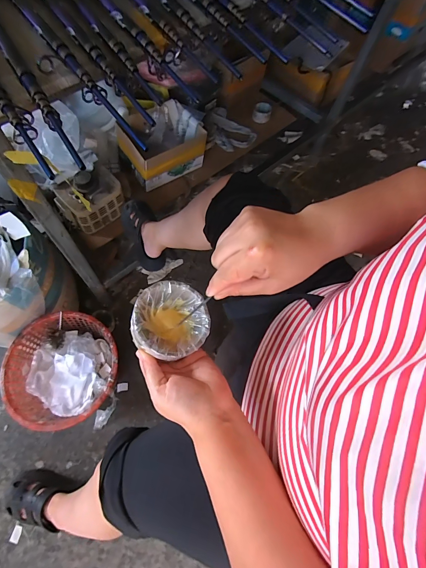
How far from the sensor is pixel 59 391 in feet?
2.52

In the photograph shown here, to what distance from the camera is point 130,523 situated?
1.516 ft

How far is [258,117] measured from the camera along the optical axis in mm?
1290

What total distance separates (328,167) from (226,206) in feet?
3.50

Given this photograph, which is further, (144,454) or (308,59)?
(308,59)

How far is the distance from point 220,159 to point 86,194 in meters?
0.58

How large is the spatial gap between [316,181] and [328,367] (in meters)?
1.28

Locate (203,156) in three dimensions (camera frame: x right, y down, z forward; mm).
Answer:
(-43, -505, 1104)

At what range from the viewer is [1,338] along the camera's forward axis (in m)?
0.71

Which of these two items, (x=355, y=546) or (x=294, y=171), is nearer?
(x=355, y=546)

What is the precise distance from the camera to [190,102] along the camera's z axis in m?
1.14

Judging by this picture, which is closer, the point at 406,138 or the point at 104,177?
the point at 104,177

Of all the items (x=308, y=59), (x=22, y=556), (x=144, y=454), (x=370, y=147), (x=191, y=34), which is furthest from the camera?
(x=370, y=147)

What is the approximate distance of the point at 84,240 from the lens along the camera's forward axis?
99.9 cm

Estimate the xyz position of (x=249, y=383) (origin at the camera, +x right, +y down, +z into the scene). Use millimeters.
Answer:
(43, 124, 373)

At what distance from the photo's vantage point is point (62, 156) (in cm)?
84.8

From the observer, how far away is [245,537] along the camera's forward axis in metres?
0.26

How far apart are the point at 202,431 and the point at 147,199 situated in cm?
97.8

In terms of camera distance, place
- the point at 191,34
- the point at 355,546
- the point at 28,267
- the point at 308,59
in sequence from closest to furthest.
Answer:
the point at 355,546
the point at 191,34
the point at 28,267
the point at 308,59

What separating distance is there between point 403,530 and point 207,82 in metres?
1.32

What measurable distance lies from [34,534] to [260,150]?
1.61 metres

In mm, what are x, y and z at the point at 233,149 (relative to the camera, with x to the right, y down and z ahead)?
(83, -572, 1201)

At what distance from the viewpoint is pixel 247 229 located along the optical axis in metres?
0.24
